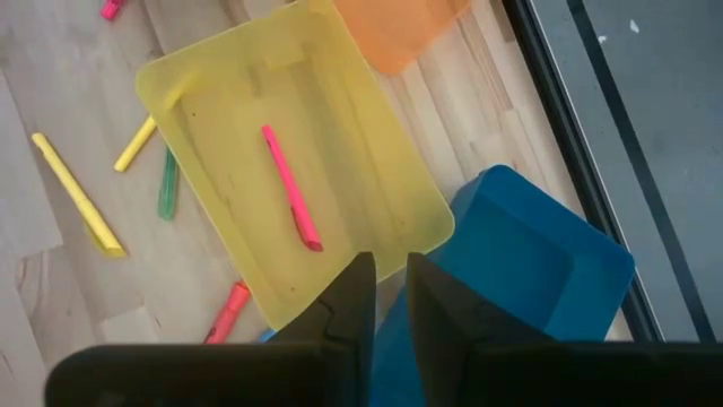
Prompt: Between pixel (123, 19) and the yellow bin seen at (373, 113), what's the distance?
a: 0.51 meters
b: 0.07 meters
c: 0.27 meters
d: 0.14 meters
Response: c

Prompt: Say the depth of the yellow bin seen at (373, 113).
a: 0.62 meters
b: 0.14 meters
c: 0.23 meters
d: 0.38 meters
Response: d

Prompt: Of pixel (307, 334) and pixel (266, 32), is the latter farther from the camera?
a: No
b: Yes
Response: b

